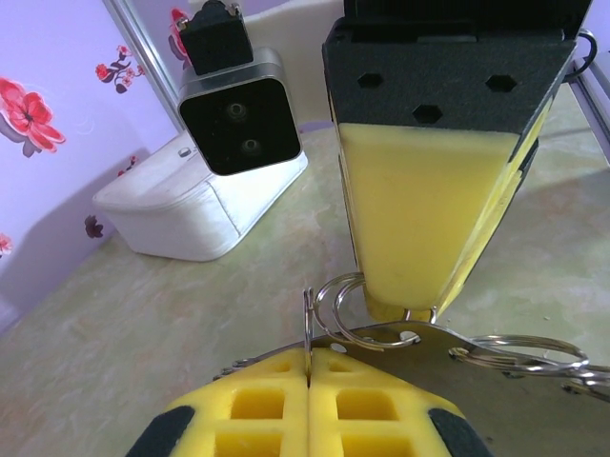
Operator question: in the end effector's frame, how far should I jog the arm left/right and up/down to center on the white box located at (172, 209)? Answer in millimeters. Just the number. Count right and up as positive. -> (-156, -115)
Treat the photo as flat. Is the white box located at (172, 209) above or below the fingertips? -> above
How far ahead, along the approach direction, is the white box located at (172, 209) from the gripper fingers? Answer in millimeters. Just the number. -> 306
